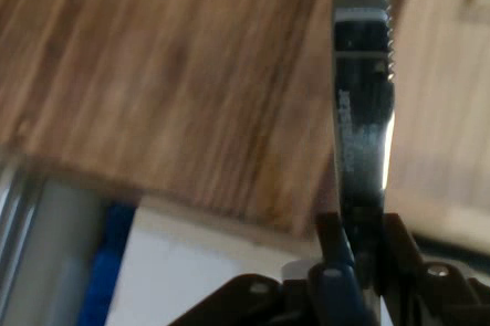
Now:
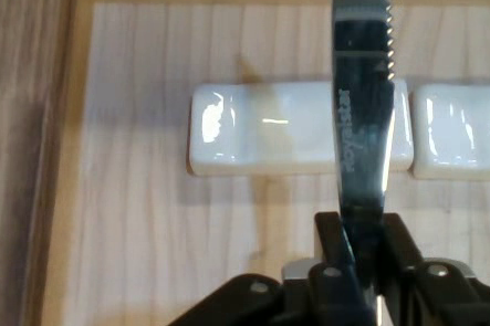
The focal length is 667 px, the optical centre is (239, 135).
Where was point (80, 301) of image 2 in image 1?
hidden
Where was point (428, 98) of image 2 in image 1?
out of view
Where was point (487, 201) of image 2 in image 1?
out of view
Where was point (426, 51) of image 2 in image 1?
out of view
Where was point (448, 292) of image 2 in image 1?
on the gripper
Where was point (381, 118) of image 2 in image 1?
moved
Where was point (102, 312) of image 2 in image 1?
hidden
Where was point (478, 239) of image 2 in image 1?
out of view
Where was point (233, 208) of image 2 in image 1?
out of view
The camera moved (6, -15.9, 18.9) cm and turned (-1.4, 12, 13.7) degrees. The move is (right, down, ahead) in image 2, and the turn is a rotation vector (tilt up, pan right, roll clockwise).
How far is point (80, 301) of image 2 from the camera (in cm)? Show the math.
Same point in image 1: hidden, so can't triangulate
Depth by eye ≈ 33.7 cm
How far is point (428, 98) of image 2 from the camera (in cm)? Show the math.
Same point in image 1: out of view, so can't triangulate
Depth by eye ≈ 32.6 cm
